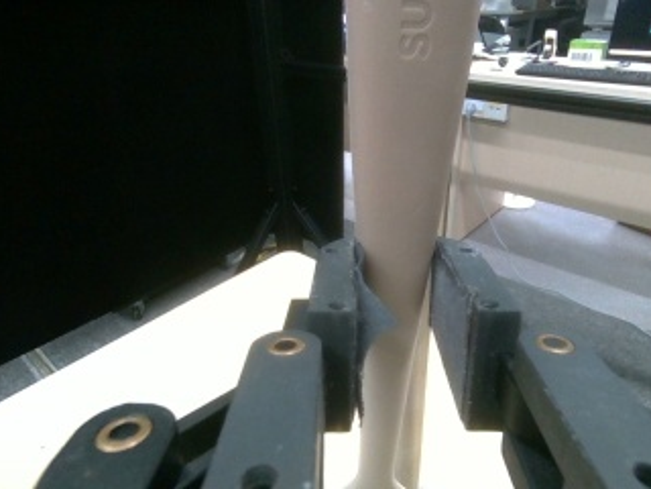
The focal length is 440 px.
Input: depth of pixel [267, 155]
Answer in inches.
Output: The depth is 55.2 in.
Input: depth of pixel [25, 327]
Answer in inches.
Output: The depth is 43.7 in.
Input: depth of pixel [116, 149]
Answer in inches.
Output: The depth is 42.9 in.
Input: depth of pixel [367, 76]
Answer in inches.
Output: The depth is 3.0 in.
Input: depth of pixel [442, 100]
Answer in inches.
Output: The depth is 2.9 in.
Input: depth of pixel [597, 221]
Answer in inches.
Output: The depth is 68.1 in.
